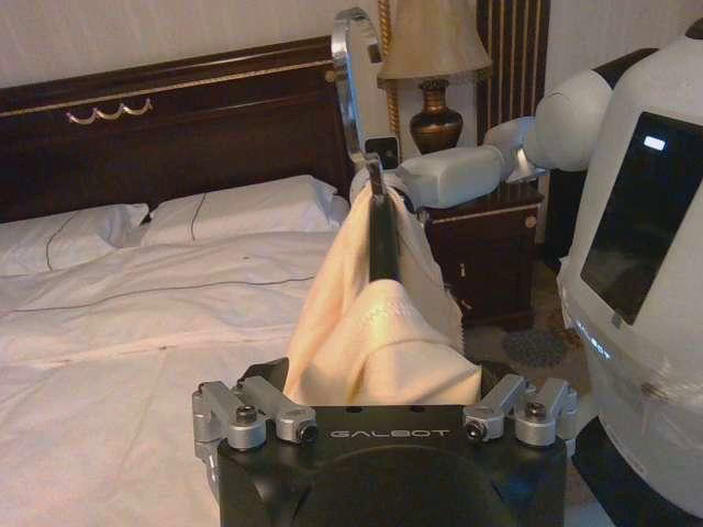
closer: the spot at [460, 71] or the spot at [681, 205]: The spot at [681, 205]
closer: the spot at [235, 273] or the spot at [282, 127]: The spot at [235, 273]
closer: the spot at [68, 31] or the spot at [565, 184]: The spot at [68, 31]
